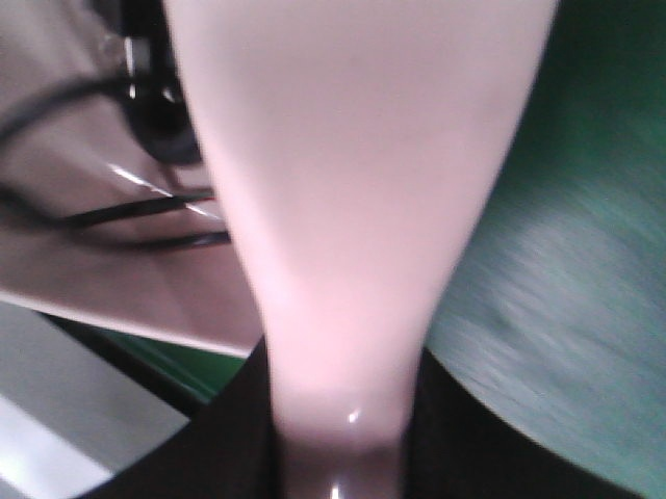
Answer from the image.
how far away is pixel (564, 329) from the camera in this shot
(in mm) roughly 156 millimeters
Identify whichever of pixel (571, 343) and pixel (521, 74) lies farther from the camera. pixel (571, 343)
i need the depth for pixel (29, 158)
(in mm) roughly 183 millimeters
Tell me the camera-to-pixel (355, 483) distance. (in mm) roughly 85 millimeters
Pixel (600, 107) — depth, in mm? roughly 126 millimeters
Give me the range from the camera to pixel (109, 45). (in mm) roughly 163 millimeters
